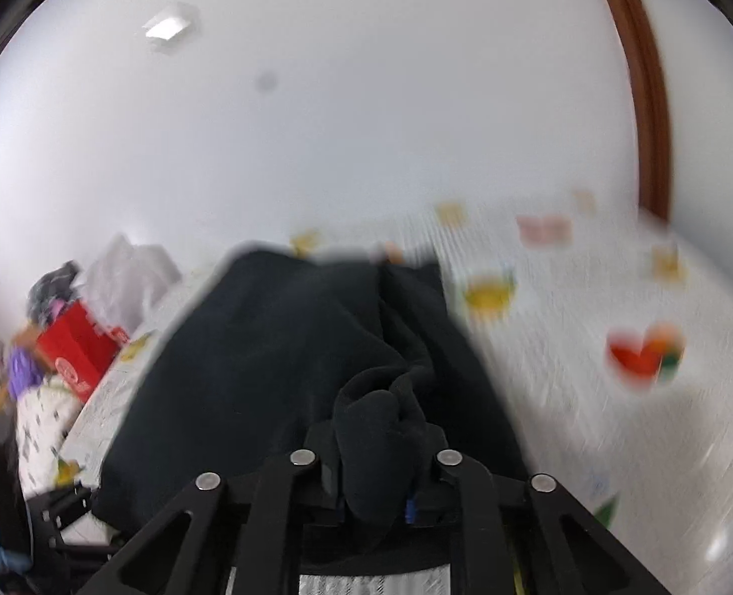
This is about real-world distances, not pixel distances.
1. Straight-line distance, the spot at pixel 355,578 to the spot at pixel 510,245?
The distance separating the spot at pixel 355,578 and the spot at pixel 510,245 is roughly 388mm.
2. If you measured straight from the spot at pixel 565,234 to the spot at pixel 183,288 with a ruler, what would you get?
Measured point to point, the spot at pixel 565,234 and the spot at pixel 183,288 are 675mm apart.
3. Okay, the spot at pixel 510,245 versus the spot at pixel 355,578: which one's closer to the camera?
Weighing the spot at pixel 510,245 against the spot at pixel 355,578 for camera distance, the nearer is the spot at pixel 355,578.
